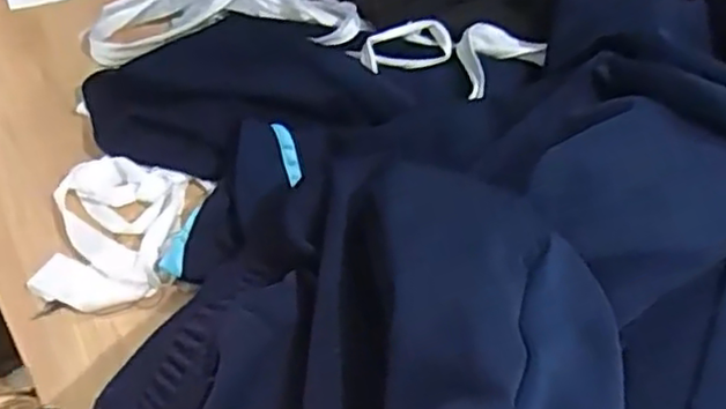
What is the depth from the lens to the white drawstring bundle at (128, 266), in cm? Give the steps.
Edges: (128, 159), (83, 313)
Real span across the line of sight ≈ 10.1 cm
Span in the image = √((128 - 83)² + (313 - 159)²) = 160 px
Focal length ≈ 750 px
Depth = focal length × real span / span in the image = 750 × 10.1 / 160 = 47.3 cm
